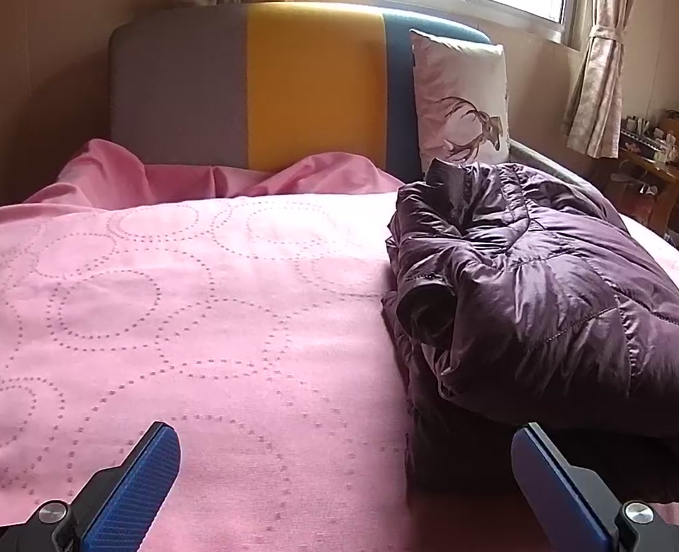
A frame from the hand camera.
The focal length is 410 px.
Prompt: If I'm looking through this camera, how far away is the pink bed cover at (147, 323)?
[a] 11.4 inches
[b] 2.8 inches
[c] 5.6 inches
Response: a

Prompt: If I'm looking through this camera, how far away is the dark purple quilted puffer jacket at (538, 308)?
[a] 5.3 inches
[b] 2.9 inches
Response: a

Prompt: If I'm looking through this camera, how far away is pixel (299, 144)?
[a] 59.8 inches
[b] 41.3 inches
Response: b

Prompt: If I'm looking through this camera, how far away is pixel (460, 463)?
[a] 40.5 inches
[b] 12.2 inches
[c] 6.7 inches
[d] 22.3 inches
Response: c

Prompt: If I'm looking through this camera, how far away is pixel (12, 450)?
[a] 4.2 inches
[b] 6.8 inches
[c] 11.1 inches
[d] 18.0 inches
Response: b

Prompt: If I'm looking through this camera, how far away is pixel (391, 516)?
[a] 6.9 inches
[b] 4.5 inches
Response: a

